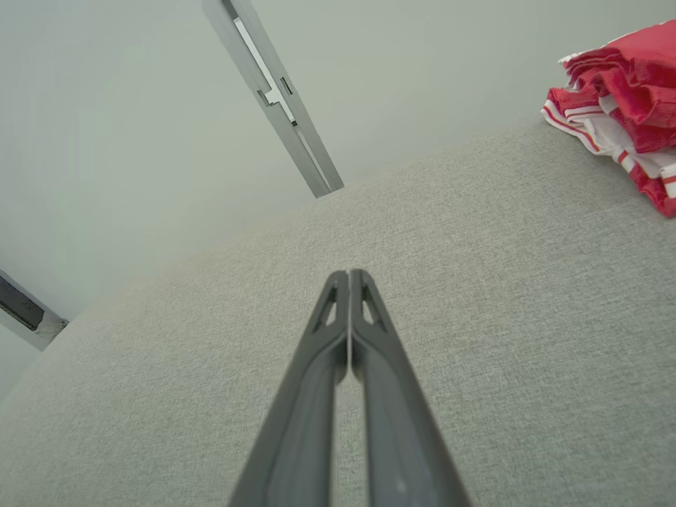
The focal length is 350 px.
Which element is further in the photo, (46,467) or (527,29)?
(527,29)

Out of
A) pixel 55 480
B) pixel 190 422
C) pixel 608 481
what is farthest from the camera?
pixel 55 480

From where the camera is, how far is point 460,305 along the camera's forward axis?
22.8 cm

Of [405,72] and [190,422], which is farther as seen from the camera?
[405,72]

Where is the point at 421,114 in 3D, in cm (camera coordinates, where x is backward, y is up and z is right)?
(-71.7, 28.8, 17.3)

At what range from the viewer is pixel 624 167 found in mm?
232

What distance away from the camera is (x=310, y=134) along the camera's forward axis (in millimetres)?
755

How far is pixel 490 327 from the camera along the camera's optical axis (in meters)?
0.208

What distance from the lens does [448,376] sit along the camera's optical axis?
7.82 inches

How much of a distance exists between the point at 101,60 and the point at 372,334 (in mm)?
878

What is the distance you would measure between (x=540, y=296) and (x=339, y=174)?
2.124 feet

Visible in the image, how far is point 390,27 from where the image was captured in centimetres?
62.9

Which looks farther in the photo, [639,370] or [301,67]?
[301,67]

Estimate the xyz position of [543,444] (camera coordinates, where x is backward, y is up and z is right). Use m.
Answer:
(-0.157, -0.088, 0.094)

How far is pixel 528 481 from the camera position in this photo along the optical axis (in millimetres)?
151

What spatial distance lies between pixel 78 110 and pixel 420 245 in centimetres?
84.6

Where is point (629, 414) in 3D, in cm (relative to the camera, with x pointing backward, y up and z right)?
(-14.9, -7.1, 12.9)

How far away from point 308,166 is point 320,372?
764mm

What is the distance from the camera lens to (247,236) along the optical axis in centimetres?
48.8

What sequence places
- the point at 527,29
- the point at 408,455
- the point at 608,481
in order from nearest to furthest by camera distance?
the point at 408,455 → the point at 608,481 → the point at 527,29

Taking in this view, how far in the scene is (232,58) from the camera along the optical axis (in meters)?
0.674

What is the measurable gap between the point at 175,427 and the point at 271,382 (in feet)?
0.291

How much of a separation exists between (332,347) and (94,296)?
128.1cm
